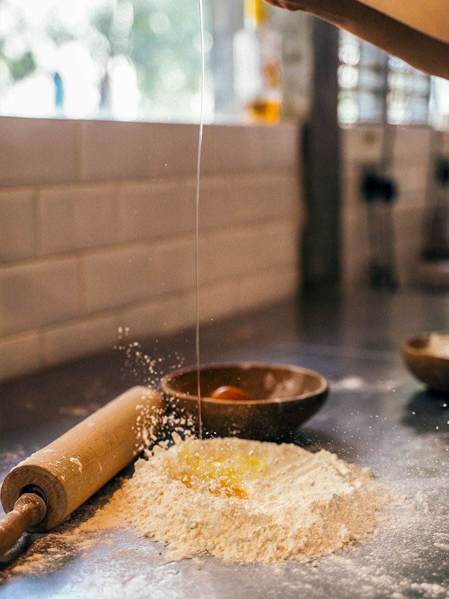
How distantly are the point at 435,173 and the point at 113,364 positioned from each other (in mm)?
1991

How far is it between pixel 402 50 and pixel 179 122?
76cm

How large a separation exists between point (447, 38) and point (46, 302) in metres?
0.79

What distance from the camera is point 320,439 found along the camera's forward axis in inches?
31.6

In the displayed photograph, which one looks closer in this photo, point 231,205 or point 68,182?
point 68,182

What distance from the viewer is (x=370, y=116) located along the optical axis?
2324 millimetres

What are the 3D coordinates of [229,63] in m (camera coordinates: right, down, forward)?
(0.01, -0.67, 1.91)

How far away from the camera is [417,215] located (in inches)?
103

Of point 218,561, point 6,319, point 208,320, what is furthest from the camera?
point 208,320

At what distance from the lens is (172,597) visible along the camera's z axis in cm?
48

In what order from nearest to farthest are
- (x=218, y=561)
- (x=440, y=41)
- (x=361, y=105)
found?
1. (x=218, y=561)
2. (x=440, y=41)
3. (x=361, y=105)

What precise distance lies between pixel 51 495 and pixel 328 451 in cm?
31

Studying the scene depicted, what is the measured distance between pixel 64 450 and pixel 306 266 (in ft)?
4.73

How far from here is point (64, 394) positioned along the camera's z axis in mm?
1008

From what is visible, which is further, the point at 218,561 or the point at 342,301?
the point at 342,301

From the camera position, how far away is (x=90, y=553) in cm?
55

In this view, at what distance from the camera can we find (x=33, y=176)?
1.12m

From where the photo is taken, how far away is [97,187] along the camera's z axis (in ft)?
4.14

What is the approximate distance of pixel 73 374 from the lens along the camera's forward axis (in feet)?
3.70

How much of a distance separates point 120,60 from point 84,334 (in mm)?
655

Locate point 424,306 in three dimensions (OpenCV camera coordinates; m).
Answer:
(0.52, 0.02, 1.73)

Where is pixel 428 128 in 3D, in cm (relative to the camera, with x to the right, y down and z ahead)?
(81, -68, 267)

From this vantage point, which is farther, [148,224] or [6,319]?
[148,224]
